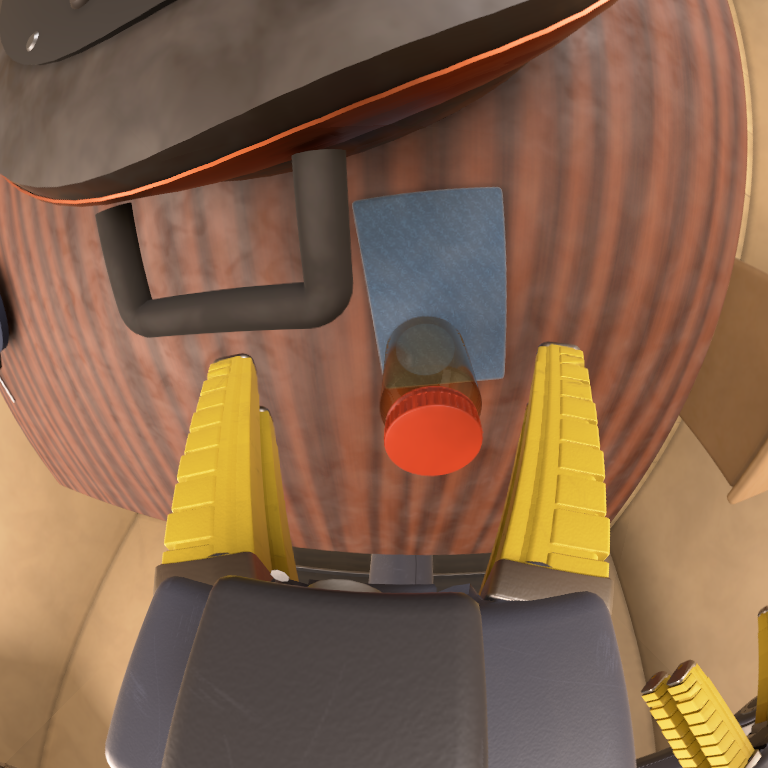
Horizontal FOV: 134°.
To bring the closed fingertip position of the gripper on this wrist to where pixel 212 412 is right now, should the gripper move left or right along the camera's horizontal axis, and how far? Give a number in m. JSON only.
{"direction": "left", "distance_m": 0.063}

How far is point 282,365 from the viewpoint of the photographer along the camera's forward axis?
32.6cm

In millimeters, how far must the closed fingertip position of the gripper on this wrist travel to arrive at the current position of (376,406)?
203

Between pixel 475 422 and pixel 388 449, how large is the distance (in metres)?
0.056

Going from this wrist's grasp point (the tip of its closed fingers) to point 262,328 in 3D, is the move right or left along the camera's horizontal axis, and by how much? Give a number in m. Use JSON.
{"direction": "left", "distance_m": 0.072}

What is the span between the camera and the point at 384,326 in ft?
0.943

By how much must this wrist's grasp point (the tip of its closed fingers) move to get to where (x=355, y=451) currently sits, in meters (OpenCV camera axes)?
(-0.039, 0.080, 0.241)

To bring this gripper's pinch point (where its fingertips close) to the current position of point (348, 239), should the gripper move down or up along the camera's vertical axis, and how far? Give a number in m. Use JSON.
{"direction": "up", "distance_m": 0.072}

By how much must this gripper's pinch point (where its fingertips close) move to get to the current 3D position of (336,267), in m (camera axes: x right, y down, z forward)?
(-0.027, -0.057, 0.003)

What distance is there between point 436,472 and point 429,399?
0.058 meters

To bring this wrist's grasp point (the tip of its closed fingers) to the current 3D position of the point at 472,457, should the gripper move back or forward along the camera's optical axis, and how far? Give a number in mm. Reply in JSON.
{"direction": "forward", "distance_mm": 56}

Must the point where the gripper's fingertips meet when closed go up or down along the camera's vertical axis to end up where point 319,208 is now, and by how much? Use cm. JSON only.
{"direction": "up", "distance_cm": 8.0}

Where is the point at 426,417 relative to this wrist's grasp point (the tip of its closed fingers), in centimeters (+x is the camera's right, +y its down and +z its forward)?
(2.0, 1.8, 3.9)

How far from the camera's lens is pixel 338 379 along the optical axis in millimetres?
331

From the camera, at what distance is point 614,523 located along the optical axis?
69.38 inches

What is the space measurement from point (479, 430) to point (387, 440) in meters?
0.056

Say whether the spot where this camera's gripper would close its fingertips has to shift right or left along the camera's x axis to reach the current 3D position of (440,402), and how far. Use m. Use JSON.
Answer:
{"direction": "right", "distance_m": 0.027}

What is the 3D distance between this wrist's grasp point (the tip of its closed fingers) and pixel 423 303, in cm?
14.7

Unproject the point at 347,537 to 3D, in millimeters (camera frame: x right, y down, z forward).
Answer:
(-61, 257, 508)

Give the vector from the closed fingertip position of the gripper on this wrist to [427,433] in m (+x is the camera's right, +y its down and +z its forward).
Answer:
(0.021, 0.028, 0.046)
